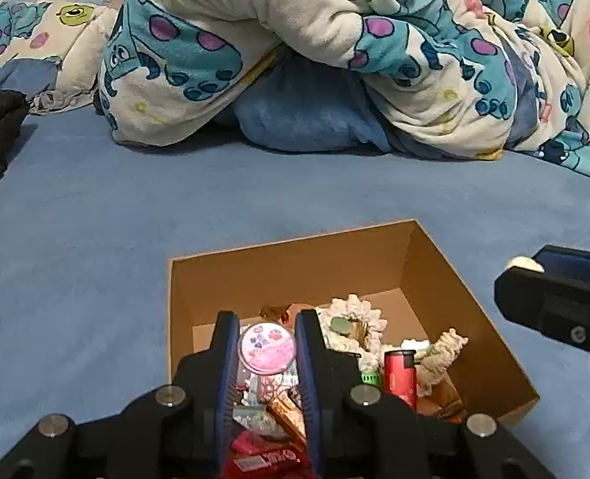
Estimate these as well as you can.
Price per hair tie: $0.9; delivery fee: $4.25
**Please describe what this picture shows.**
A black gripper reaches over an open cardboard box of small assorted items on a blue surface, with cartoon-print blankets bunched up behind it.

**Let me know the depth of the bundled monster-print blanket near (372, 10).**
About 443 millimetres

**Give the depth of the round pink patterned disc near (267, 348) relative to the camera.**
About 116 millimetres

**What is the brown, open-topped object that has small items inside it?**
It is a cardboard box.

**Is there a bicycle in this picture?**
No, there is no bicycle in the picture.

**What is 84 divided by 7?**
84 divided by 7 is 12.

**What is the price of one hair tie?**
$0.9 per hair tie

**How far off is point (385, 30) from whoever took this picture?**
About 415 millimetres

